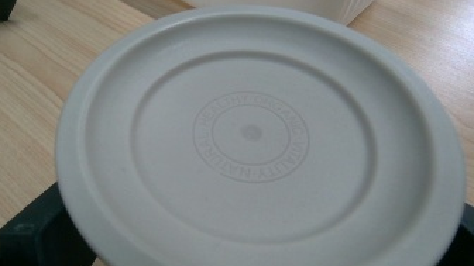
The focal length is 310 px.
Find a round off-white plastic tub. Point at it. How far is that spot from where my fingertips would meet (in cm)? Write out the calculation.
Where the fingertips would meet: at (232, 180), depth ≈ 11.2 cm
Round off-white plastic tub: at (261, 165), depth ≈ 7.6 cm
Ahead = object depth − fingertip depth = 7.6 − 11.2 = -3.6 cm
Right of the fingertips ≈ 0.4 cm
Down from the fingertips ≈ -0.6 cm
Distance = √(ahead² + right² + down²) = √((-3.6)² + 0.4² + (-0.6)²) = 3.7 cm
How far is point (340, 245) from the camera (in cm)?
6.2
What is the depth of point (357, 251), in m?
0.061
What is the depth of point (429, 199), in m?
0.065
